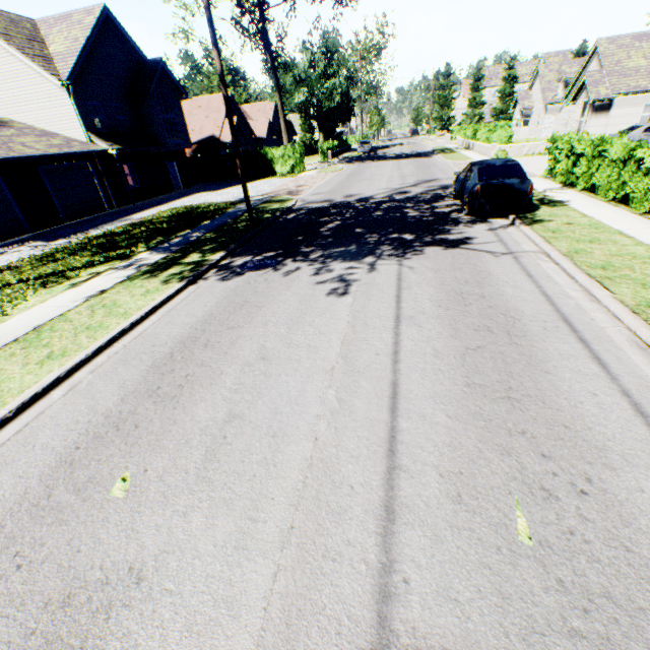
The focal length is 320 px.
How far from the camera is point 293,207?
16312mm

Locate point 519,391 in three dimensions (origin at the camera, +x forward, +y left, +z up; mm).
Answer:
(4094, -2450, -838)

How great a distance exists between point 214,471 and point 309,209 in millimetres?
13850

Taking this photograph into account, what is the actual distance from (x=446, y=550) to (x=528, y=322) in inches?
162

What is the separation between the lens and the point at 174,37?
86.0ft

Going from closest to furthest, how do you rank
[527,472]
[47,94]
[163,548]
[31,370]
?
[163,548], [527,472], [31,370], [47,94]

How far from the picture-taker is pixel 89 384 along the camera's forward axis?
5.13 metres

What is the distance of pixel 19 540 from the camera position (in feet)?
10.1

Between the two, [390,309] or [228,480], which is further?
[390,309]

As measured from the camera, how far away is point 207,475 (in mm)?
3479

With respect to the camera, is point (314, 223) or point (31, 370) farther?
point (314, 223)

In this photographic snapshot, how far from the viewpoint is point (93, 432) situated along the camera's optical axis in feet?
13.8

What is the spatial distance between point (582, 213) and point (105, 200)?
25402mm

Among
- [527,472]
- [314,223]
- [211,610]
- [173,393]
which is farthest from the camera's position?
[314,223]

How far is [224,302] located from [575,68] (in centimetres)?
4811

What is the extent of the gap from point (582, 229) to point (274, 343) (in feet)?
29.6

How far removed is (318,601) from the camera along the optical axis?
2.45 metres

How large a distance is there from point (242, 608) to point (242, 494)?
94 cm

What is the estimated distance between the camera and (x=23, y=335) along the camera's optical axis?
21.7ft

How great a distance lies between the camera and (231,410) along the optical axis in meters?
4.29

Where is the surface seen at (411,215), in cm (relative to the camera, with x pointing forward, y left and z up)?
(1241, -331, 417)

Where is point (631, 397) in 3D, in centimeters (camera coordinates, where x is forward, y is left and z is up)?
(385, -363, -86)

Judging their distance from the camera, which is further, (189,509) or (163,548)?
(189,509)
